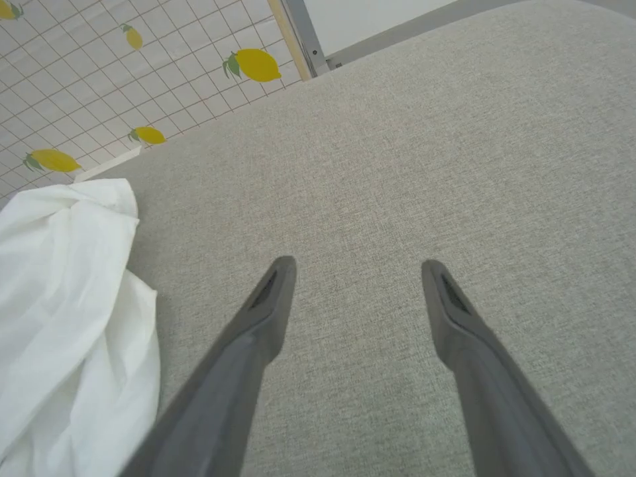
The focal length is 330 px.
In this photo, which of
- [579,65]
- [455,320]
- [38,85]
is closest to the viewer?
[455,320]

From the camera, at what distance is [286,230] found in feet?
0.713

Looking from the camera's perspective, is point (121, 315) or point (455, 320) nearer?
point (455, 320)

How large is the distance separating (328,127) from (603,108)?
0.640 ft

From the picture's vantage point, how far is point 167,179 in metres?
0.304

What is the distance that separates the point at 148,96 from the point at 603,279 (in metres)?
0.913

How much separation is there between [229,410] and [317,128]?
0.245 meters

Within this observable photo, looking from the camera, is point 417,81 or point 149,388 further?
point 417,81

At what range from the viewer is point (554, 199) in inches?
6.80

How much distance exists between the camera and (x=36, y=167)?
896mm

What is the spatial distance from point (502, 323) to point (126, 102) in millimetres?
918

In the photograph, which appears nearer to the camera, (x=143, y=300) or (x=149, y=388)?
(x=149, y=388)

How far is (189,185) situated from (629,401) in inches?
12.06

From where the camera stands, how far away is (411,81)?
10.80 inches

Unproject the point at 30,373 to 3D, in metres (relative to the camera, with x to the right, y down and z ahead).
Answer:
(-0.157, 0.074, 0.185)

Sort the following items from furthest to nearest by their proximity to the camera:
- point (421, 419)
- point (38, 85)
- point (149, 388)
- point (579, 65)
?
point (38, 85) > point (579, 65) > point (149, 388) > point (421, 419)

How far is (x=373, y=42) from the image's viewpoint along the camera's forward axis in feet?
3.062

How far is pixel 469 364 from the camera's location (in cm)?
7.2

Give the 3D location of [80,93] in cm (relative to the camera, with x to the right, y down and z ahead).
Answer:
(-53.7, -33.0, 76.8)

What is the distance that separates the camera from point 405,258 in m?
0.180

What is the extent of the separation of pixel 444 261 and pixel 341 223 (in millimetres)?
68

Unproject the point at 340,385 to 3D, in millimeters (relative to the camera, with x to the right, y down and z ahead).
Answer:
(11, 70, 155)

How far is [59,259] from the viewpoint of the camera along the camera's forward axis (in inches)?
9.15
